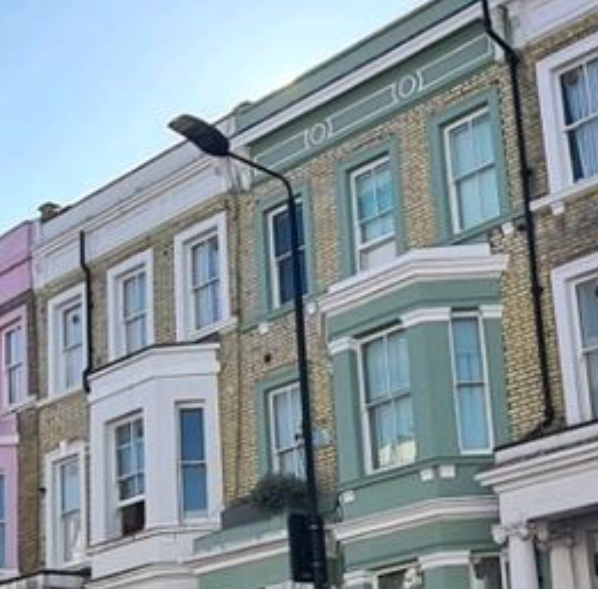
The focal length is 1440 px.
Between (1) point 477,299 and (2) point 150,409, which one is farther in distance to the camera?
(2) point 150,409

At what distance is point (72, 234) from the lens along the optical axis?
27.7 meters

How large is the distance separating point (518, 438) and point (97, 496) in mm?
8715

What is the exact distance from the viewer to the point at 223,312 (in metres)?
24.3

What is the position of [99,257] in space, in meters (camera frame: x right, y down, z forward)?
(-3.72, -0.68, 26.98)

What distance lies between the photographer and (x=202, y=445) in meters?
23.7

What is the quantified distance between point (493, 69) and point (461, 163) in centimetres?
138

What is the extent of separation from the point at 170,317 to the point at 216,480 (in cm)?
342

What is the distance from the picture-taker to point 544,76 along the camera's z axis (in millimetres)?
20617

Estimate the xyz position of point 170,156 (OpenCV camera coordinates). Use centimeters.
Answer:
(-229, -242, 2592)

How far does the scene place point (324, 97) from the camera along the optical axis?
76.1ft

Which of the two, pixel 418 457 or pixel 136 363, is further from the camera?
pixel 136 363

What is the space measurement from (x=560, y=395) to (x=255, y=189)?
23.4ft

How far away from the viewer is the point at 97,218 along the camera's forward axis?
2704 centimetres

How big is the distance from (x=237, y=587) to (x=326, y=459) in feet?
7.64

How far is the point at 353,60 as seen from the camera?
75.9ft

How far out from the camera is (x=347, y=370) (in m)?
20.6

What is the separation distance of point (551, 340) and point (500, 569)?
3133mm

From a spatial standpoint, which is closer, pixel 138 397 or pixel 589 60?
pixel 589 60

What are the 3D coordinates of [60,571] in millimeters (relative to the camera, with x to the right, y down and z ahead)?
(-4103, 4767, 24399)

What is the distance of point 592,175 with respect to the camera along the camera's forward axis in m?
19.8
